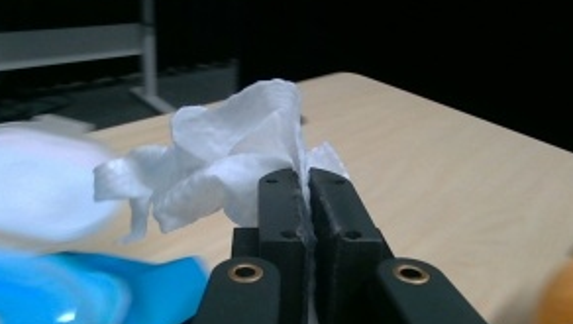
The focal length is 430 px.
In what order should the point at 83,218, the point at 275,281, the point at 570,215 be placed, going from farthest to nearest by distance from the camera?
the point at 570,215 → the point at 83,218 → the point at 275,281

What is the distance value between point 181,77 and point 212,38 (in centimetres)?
32.6

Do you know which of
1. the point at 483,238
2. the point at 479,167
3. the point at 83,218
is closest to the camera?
the point at 83,218

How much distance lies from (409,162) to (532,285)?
183mm

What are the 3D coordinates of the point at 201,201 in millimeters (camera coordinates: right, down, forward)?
(-24, 11, 119)

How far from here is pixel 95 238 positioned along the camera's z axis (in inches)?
12.01

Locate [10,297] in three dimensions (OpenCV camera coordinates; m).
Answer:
(-0.118, 0.058, 0.173)

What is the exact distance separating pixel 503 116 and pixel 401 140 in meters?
0.45

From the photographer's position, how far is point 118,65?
230.9 cm

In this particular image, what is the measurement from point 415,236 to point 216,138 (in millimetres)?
271

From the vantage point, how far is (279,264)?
0.08 metres

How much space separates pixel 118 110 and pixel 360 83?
5.391 feet

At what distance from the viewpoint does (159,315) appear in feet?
0.60

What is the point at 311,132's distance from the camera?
0.51m

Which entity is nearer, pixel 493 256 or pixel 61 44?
pixel 493 256

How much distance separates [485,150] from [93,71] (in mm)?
2186

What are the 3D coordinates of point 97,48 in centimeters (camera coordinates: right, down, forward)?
(-87.6, -52.6, 193.2)

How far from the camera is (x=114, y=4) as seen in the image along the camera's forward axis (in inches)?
81.81

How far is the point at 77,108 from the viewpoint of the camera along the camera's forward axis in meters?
2.00

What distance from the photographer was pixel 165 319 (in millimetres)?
183

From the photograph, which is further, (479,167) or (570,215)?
(479,167)

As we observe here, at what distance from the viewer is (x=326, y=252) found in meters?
0.08

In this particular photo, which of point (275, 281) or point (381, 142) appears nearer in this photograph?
point (275, 281)
